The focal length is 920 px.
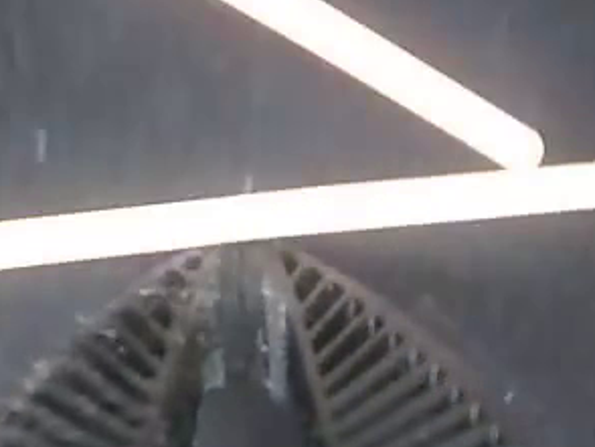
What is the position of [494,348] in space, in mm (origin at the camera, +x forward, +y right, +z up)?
(132, 28, -18)

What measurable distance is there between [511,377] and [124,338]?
0.058 meters

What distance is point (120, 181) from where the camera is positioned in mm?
116

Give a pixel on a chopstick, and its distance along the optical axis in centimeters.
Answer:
(154, 217), 11.8 centimeters

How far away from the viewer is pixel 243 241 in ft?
0.398

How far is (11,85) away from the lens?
110 millimetres

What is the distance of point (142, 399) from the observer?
0.098m

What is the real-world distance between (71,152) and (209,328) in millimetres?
28

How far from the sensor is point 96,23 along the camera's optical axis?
0.108 m

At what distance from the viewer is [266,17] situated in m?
0.110

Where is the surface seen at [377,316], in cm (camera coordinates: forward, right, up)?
(11.0, 0.9, -1.1)

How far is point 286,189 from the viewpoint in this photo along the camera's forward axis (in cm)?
11.9

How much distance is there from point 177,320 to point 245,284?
0.012m

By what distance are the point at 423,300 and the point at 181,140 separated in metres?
0.040

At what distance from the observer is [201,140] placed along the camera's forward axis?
0.115 meters

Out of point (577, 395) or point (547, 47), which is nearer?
point (547, 47)

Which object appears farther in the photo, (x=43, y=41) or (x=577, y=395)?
(x=577, y=395)
